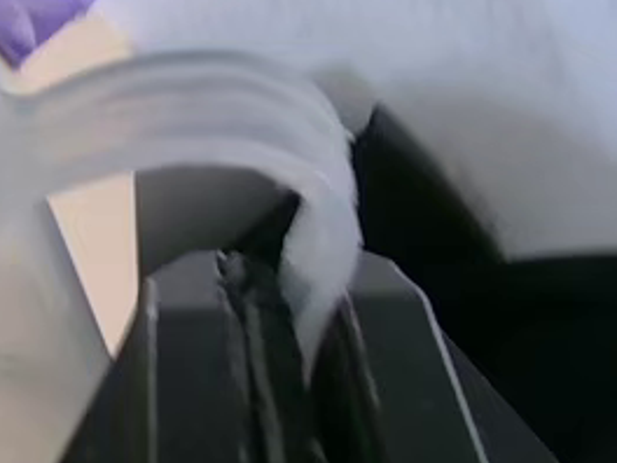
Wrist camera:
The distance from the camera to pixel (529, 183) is 84 centimetres.
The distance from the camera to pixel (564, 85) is 75 centimetres.
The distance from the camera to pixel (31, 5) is 52 centimetres.
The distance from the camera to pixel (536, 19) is 71 centimetres.
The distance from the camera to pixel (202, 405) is 6 centimetres.
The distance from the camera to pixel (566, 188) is 84 centimetres.
